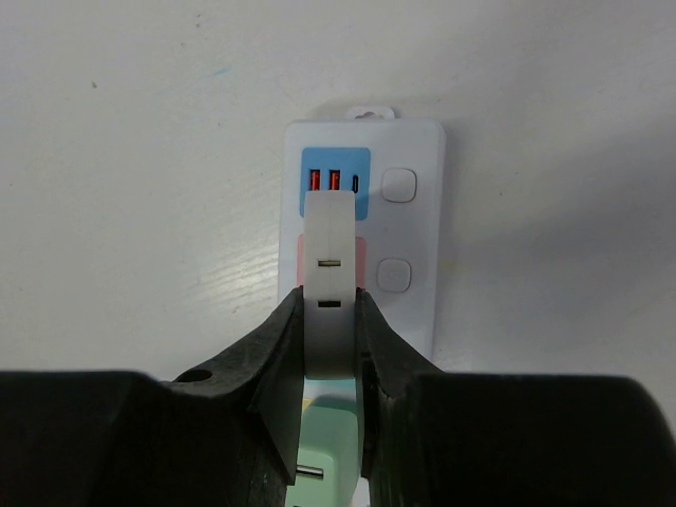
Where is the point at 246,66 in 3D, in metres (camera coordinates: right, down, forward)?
(-0.057, -0.106, 0.237)

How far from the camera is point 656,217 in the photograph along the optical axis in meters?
0.193

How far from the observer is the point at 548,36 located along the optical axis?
199mm

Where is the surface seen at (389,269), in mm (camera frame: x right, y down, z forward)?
(20, 9, 194)

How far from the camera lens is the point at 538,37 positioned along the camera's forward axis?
0.200 meters

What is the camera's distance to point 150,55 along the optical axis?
251mm

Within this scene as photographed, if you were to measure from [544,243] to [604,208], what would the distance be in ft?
0.104

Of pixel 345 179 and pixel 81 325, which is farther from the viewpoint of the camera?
pixel 81 325

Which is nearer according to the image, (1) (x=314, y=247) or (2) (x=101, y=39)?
(1) (x=314, y=247)

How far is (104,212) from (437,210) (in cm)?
21.3

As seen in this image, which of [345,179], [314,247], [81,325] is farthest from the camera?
[81,325]

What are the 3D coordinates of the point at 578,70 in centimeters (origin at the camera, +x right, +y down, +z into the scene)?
(11.1, -8.7, 19.7)

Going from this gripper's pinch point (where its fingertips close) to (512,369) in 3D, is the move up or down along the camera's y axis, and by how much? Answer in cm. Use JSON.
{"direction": "down", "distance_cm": 4.2}

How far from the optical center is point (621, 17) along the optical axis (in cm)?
19.1

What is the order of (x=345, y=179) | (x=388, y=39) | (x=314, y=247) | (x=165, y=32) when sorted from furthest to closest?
(x=165, y=32) > (x=388, y=39) > (x=345, y=179) > (x=314, y=247)

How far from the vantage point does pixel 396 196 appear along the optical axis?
0.191 metres

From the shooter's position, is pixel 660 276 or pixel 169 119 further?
pixel 169 119

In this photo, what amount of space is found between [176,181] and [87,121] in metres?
0.077

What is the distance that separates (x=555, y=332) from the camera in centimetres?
20.7

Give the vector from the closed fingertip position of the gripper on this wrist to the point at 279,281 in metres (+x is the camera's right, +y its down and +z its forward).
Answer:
(-0.028, -0.004, 0.056)

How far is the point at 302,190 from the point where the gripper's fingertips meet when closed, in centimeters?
6.8

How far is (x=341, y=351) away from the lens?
12.9 centimetres

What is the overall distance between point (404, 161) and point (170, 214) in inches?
5.93

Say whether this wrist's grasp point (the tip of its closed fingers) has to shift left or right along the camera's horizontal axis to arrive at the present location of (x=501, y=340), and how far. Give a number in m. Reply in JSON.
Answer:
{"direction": "right", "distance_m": 0.085}

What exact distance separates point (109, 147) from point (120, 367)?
0.470 feet

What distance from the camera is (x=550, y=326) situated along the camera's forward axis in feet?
0.680

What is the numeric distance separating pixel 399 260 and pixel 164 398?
16.5 centimetres
